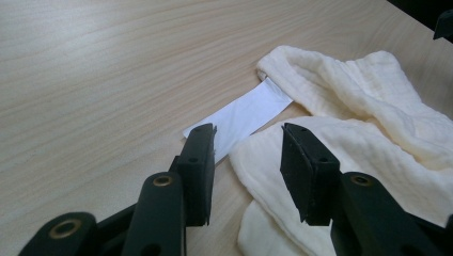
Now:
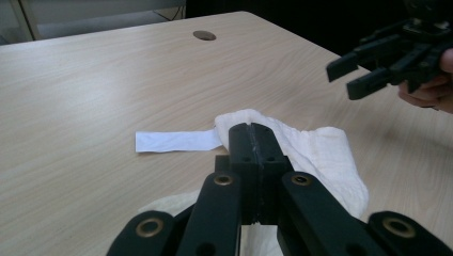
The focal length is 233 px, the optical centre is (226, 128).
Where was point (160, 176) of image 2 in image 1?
[117, 116]
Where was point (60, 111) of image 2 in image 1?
out of view
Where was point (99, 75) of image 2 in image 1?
out of view
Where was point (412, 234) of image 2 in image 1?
on the gripper
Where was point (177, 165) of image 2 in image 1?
[145, 102]
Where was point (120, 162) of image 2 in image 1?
[50, 90]
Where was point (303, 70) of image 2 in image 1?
out of view
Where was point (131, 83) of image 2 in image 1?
out of view
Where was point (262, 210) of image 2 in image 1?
on the gripper
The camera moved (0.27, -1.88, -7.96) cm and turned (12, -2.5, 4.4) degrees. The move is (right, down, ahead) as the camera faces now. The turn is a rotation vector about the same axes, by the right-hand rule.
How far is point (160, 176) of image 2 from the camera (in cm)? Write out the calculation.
In image 1: (117, 116)
Lens distortion: small
Corrected for the turn = (117, 116) rotated by (-12, 2.5, -4.4) degrees = (129, 173)
Shift in x = 129 − 160 = -31 px
Pixels from centre = 129 − 226 = -97 px
Depth = (focal length × move right − pixels from centre × move ahead) / shift = (233 × 0.27 − (-97) × (-7.96)) / (-31) = (62.91 − 772.12) / (-31) = -709.21 / (-31) = 22.9 cm
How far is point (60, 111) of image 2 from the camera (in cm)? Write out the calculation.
In image 1: out of view, so can't triangulate
Depth by eye ≈ 25.4 cm
